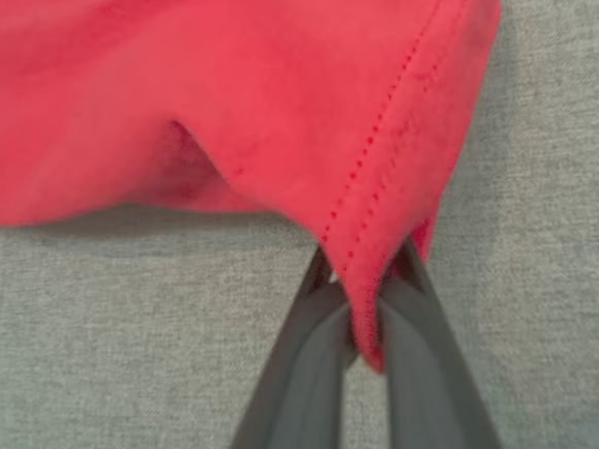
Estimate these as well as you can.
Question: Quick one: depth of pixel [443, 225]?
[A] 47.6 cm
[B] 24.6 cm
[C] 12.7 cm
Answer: C

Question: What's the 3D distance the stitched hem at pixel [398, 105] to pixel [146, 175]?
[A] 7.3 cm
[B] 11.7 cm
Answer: A

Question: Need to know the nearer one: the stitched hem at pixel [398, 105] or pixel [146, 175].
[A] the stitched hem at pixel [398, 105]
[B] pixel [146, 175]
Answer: A

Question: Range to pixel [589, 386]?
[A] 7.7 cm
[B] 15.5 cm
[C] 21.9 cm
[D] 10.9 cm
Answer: D

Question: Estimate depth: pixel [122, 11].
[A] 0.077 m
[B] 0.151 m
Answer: B

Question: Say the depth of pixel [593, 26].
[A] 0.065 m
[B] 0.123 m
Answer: B

